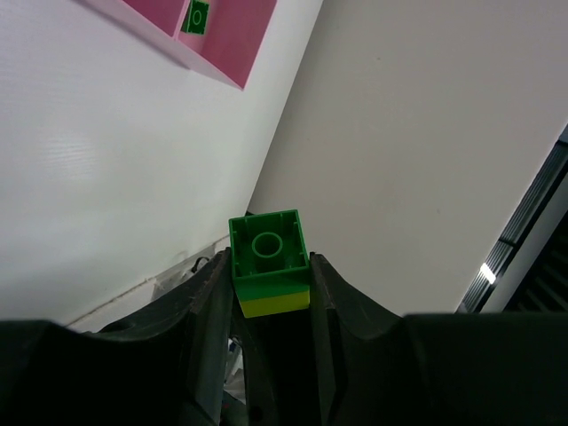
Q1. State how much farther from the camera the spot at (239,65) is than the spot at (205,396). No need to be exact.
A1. About 31 cm

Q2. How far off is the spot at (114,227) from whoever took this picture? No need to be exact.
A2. About 41 cm

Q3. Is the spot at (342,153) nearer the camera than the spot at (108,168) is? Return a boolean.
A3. False

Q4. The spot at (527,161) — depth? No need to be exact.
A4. About 72 cm

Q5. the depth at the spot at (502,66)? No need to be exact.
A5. About 70 cm

